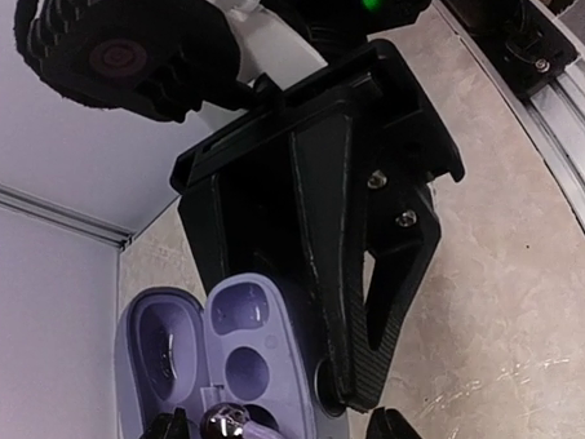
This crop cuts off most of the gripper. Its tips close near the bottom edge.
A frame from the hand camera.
* **hand-cam up/down offset from the tool axis to the purple charging case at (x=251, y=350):** up by 9 mm
* **left/right shift for the purple charging case:** left by 6 mm
* **forward gripper travel left to the purple charging case:** 19 mm
